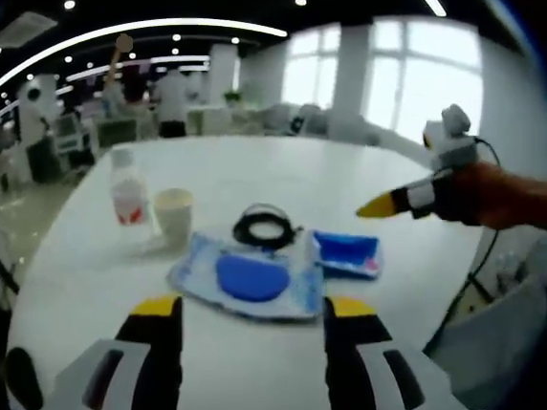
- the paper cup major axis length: 9.4 cm
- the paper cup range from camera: 28.5 cm
